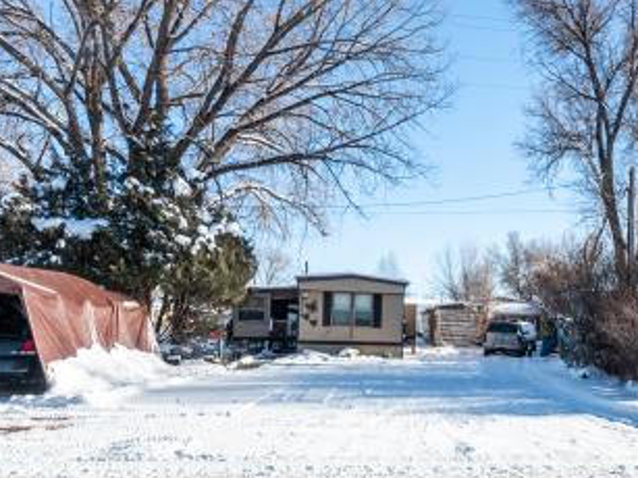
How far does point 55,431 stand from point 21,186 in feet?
40.7

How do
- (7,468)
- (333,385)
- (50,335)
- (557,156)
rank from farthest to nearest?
(557,156) → (333,385) → (50,335) → (7,468)

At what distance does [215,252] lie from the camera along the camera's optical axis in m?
20.7

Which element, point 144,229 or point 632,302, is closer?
point 632,302

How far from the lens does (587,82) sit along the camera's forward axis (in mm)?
26947

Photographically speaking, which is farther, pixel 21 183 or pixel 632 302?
pixel 21 183

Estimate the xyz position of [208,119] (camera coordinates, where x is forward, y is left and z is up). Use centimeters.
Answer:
(2316, 335, 364)

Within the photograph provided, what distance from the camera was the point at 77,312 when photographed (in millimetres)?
14401

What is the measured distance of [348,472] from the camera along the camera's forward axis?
6.85 meters

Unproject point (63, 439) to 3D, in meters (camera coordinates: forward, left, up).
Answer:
(8.73, 2.99, -2.36)

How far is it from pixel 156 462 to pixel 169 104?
56.5 ft

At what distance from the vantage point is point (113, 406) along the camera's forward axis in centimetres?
1176

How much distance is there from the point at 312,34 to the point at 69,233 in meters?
9.59

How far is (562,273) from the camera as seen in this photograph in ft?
59.4

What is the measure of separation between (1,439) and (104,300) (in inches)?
305

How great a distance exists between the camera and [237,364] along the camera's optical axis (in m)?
21.2

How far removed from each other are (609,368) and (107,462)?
11.8 metres

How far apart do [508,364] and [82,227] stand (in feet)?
47.4

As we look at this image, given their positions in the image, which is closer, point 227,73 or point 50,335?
point 50,335

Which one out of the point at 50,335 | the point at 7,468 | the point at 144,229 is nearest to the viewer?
the point at 7,468

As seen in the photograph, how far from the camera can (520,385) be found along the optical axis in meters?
16.0

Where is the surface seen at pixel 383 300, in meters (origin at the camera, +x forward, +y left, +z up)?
(29.70, -2.63, -2.51)

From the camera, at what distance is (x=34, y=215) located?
1940 cm
